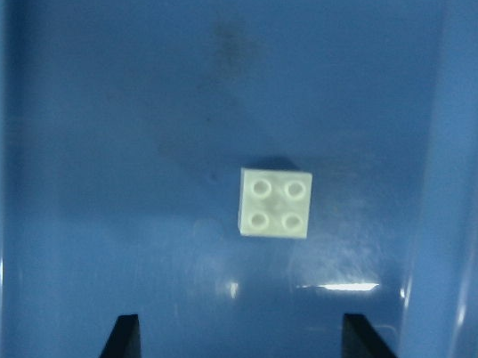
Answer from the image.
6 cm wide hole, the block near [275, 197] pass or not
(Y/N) Y.
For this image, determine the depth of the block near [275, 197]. It's about 211 mm away.
